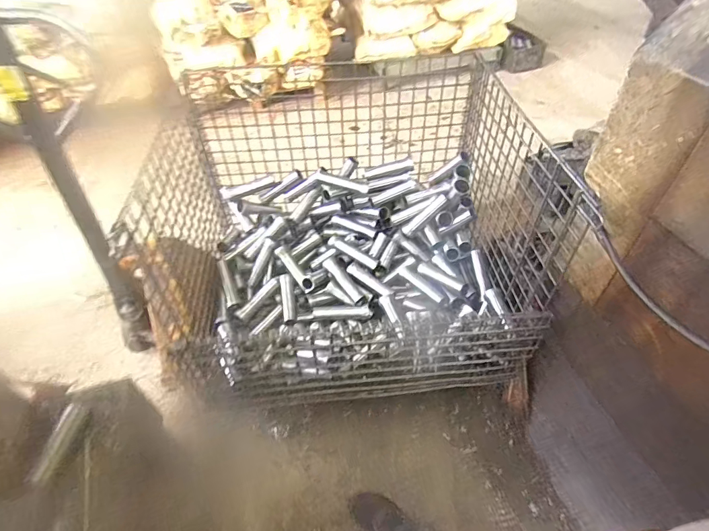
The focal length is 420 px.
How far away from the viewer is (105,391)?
88.0 cm

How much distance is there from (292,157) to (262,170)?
0.420 feet

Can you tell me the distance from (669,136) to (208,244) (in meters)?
1.276

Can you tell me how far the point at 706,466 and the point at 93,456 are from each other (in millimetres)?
1213

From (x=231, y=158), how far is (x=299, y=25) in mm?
1333

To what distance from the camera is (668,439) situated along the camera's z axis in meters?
0.901

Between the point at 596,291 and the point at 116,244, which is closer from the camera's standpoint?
the point at 116,244

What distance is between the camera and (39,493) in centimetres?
70.6

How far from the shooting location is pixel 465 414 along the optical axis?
53.93 inches

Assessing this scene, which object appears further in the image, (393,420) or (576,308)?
(393,420)

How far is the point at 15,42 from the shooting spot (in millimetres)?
2084

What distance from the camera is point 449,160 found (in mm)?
1547

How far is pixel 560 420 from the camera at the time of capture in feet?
4.026

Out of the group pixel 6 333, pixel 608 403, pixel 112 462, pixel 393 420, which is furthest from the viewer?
pixel 6 333

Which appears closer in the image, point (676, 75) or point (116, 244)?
point (676, 75)

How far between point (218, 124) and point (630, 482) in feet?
5.156

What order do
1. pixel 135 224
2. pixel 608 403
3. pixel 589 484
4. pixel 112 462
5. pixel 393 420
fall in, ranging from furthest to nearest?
pixel 393 420 → pixel 589 484 → pixel 608 403 → pixel 135 224 → pixel 112 462

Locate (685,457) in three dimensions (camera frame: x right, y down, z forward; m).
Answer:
(0.691, 0.401, 0.876)

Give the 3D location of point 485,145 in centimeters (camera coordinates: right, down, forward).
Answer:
(40.7, -37.4, 130.7)

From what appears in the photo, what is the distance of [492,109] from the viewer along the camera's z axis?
1.236 m

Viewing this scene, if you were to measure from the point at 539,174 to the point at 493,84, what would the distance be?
364 mm

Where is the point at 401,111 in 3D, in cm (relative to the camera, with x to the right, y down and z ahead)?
(16.3, -53.6, 146.5)

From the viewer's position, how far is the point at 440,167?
157.6 centimetres
